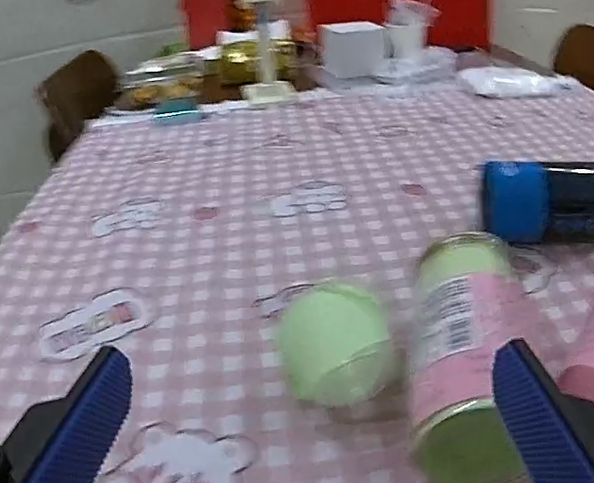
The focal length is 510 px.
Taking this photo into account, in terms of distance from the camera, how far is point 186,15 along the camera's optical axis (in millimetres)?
1033

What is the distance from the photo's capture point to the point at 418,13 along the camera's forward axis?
84.1 centimetres

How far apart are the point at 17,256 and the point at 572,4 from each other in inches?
57.87

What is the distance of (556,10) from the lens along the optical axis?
3.963 feet

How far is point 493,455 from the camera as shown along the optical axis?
0.663 feet

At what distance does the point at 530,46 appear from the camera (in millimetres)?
1260

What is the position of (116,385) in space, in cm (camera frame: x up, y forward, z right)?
(-3.3, 10.9, -4.1)

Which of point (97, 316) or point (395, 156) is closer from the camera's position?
point (97, 316)

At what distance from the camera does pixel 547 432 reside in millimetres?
86

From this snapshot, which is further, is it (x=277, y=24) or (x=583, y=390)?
(x=277, y=24)

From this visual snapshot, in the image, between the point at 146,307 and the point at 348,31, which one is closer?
the point at 146,307

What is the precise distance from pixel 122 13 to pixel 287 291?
42.28 inches

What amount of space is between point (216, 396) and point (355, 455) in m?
0.09

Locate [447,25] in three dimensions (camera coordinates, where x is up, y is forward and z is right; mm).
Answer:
(477, 1032, 333)

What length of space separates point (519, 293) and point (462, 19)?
3.166 feet

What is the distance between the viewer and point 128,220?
480 millimetres

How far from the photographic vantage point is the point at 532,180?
35.8cm

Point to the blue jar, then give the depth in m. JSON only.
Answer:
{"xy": [547, 202], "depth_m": 0.354}
